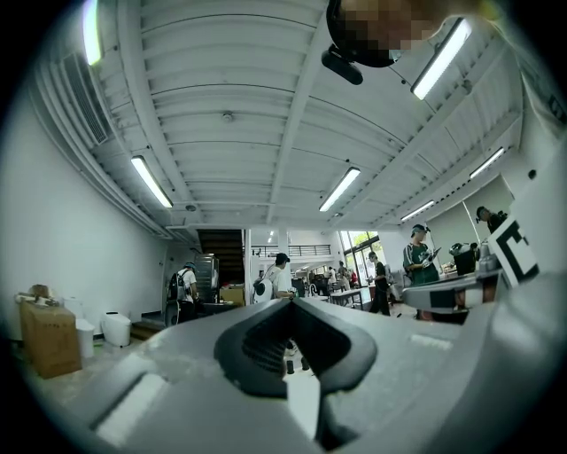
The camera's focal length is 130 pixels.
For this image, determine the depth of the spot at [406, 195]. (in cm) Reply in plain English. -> The spot at [406, 195] sits 279.4 cm from the camera.
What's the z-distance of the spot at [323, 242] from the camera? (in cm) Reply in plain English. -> In camera coordinates, the spot at [323, 242] has a depth of 526.3 cm.
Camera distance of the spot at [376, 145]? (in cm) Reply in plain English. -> Looking through the camera, the spot at [376, 145] is about 160.6 cm away.
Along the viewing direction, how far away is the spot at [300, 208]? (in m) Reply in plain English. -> The spot at [300, 208] is at a depth of 3.173 m.
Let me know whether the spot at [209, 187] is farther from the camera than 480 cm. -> no
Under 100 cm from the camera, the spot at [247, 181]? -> no
